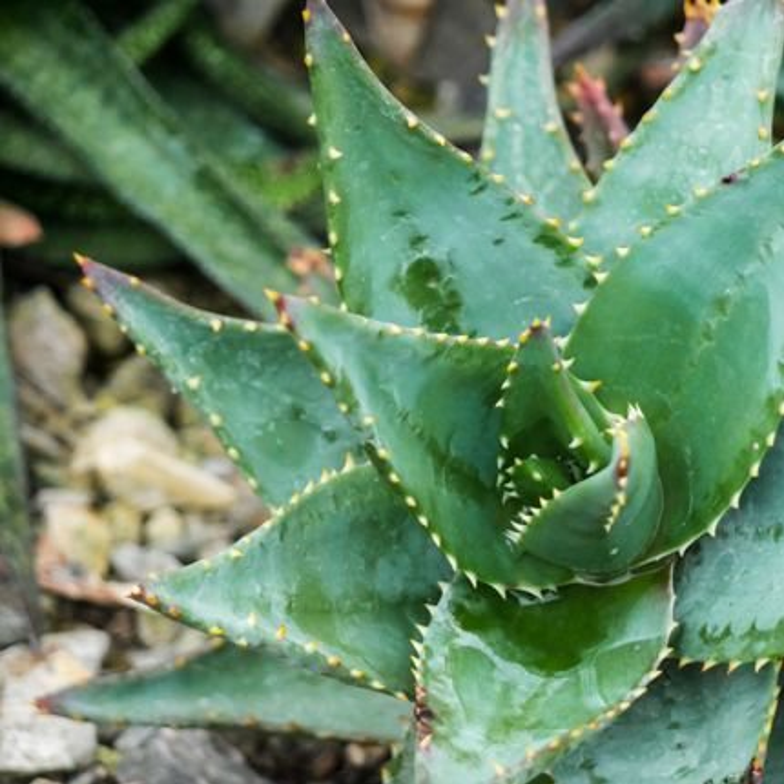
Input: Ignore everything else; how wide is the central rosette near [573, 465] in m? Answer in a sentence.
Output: The width across the central rosette near [573, 465] works out to 0.045 m.
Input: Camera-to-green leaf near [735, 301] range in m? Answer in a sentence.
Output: Relative to the camera, the green leaf near [735, 301] sits at a depth of 0.679 m.
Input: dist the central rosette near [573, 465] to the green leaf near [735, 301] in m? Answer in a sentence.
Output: From the central rosette near [573, 465] to the green leaf near [735, 301] it is 0.066 m.
